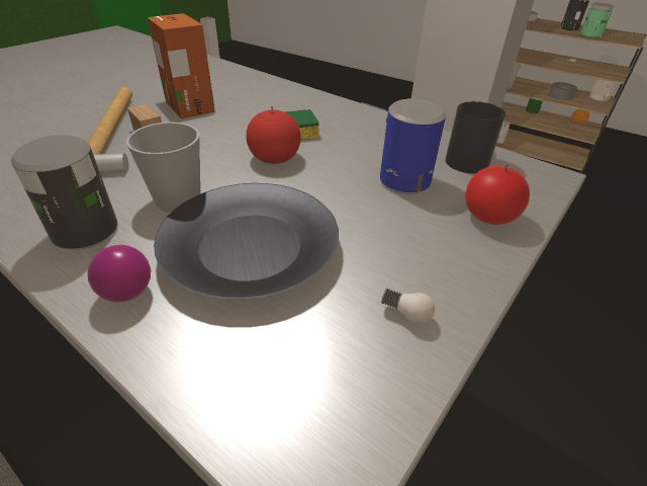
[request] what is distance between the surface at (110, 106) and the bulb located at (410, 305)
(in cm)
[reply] Roughly 63.2 cm
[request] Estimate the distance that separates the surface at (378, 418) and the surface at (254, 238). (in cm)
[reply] Roughly 25.3 cm
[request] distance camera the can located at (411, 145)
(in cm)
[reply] Roughly 54.0 cm
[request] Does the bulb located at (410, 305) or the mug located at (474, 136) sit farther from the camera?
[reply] The mug
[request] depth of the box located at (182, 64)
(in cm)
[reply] Roughly 70.7 cm
